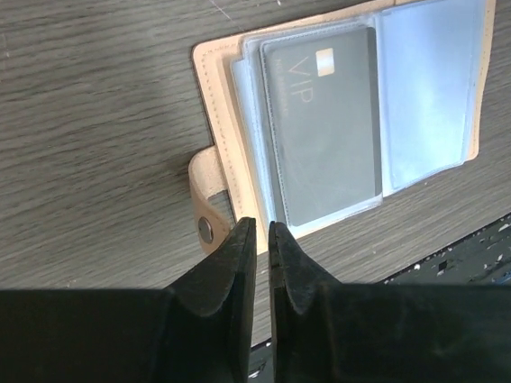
- which way does the silvery credit card need to move to get to the tan cover seen at (220, 172)? left or right?
= left
- Which way in the image, up or down, should the robot move the silvery credit card to put it at the tan cover seen at (220, 172)?
= down
